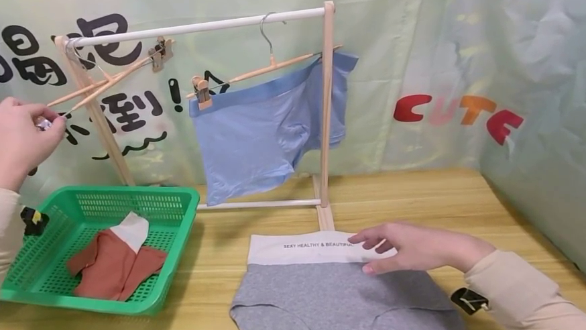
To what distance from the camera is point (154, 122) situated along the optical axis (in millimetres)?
672

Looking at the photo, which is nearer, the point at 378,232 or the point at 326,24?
the point at 326,24

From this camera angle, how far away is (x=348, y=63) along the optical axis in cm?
58.3

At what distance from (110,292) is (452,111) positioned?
77.8cm

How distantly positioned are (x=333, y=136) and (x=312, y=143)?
0.06 m

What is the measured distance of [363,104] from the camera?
668mm

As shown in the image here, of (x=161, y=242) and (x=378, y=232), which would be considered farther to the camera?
(x=161, y=242)

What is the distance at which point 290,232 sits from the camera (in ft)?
2.22

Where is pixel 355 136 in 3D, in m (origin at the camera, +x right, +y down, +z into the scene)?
(0.137, -0.072, 0.727)

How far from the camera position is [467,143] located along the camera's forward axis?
0.77 m

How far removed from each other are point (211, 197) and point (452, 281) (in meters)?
0.42

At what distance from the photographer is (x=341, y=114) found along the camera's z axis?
0.67 meters

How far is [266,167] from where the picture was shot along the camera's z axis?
0.61 m

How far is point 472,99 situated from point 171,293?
0.72m

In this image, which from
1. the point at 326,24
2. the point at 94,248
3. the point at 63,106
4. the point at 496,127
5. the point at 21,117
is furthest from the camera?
the point at 496,127

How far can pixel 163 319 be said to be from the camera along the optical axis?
53.1 cm

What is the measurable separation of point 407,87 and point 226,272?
53.1 centimetres

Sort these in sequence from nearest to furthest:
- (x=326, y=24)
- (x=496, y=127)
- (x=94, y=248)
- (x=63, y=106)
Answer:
(x=326, y=24) → (x=63, y=106) → (x=94, y=248) → (x=496, y=127)

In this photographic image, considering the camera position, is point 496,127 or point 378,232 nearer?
point 378,232

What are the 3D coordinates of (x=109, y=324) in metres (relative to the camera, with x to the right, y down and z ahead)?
(-0.310, 0.301, 0.522)

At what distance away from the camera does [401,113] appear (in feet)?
2.29

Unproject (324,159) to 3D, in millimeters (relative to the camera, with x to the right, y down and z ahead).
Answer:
(59, -12, 624)

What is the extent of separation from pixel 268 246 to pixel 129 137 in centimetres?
41.5
